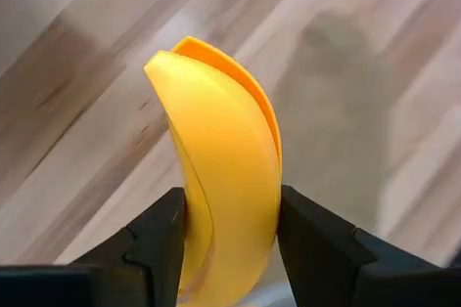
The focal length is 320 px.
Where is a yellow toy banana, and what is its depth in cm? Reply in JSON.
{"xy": [211, 96], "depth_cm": 8.7}
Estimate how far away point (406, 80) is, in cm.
25.6
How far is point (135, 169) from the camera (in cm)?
19.7
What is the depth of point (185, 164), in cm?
9.2
